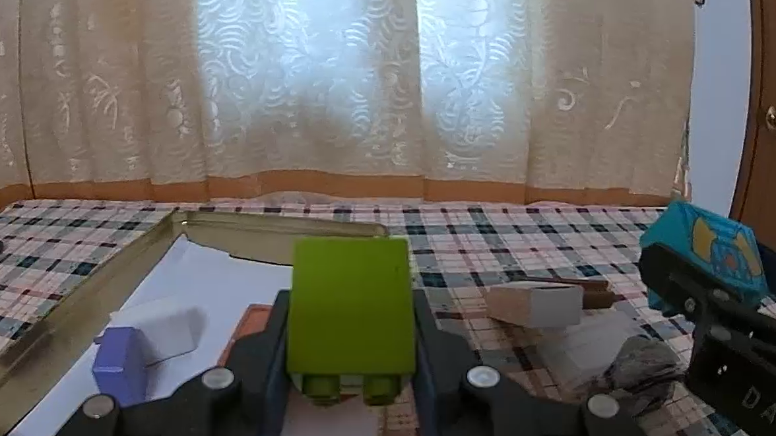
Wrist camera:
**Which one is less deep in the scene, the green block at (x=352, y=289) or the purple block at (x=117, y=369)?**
green block

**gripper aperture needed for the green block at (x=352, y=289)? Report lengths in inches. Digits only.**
1.2

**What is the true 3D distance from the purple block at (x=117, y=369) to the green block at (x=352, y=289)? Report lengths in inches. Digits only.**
5.7

